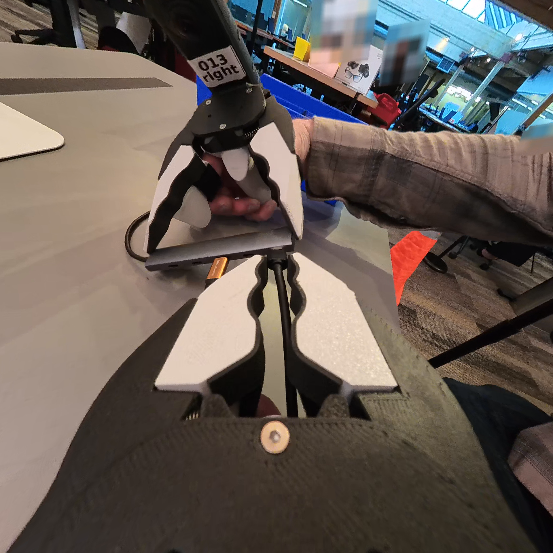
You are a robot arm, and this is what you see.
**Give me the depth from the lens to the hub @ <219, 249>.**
about 16.9 centimetres

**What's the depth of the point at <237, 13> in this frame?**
about 497.4 centimetres

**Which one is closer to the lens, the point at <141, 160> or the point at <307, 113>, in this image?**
the point at <141, 160>

